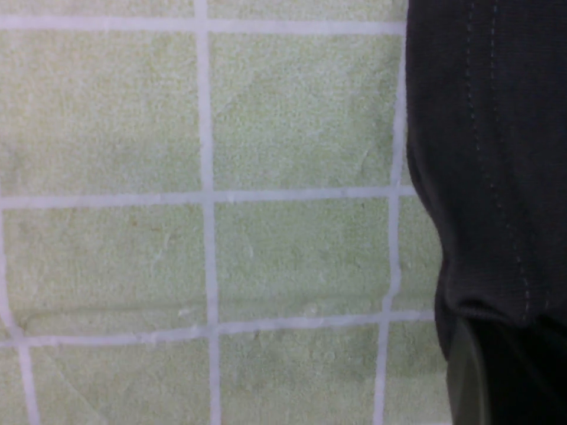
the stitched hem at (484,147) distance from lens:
12.5 cm
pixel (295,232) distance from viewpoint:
13.7 cm
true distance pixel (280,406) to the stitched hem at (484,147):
9.0 cm
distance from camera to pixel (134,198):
12.9 cm
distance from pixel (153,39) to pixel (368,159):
5.8 cm
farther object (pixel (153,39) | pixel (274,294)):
pixel (274,294)
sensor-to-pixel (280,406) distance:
15.3 cm
